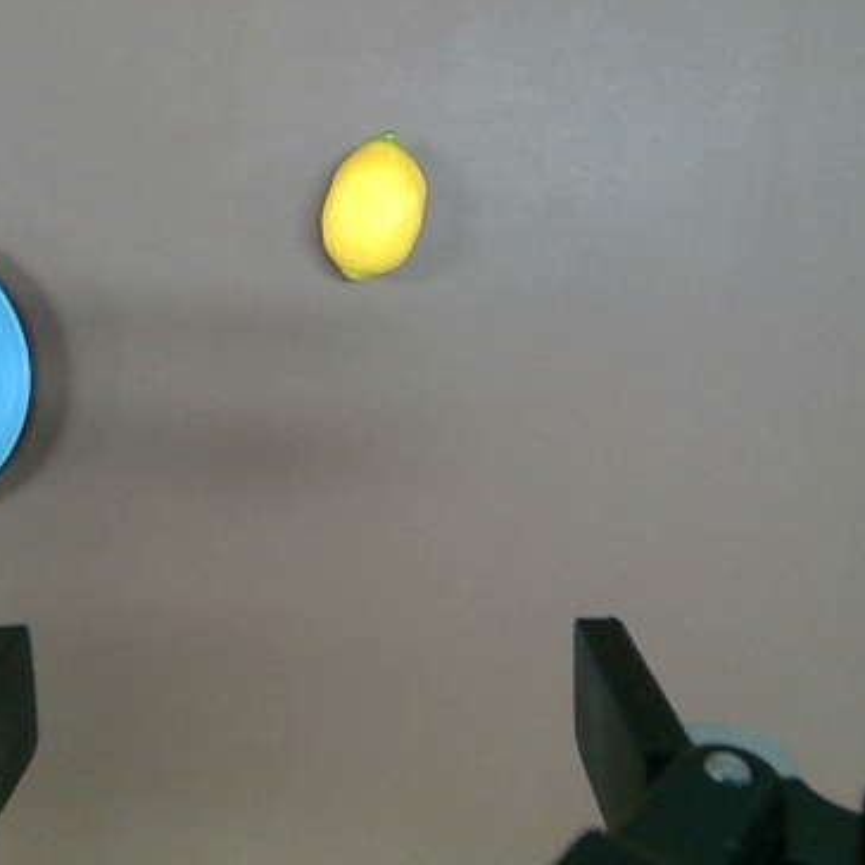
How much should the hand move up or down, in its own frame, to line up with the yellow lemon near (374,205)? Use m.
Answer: up by 0.07
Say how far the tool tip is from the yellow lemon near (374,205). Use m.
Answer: 0.40
